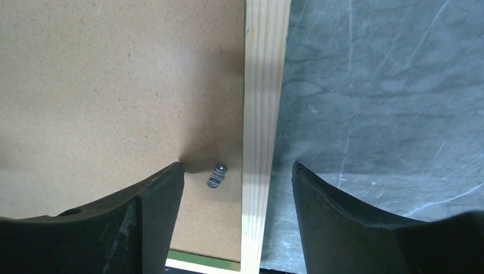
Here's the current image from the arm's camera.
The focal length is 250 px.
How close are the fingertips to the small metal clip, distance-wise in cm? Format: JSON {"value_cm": 1.8}
